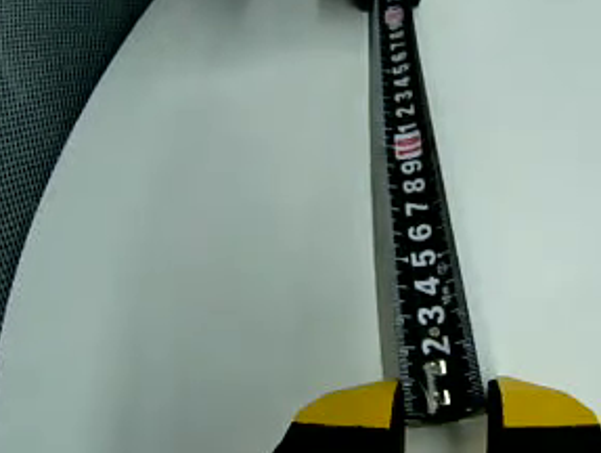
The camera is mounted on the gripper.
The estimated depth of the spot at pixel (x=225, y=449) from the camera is 13.9 centimeters.
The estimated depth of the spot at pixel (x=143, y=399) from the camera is 15.5 centimeters.
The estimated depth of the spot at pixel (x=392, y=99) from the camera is 19.5 centimeters.
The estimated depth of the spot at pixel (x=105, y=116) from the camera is 25.1 centimeters.
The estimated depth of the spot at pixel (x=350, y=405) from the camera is 9.6 centimeters.
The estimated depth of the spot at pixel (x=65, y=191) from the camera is 22.3 centimeters.
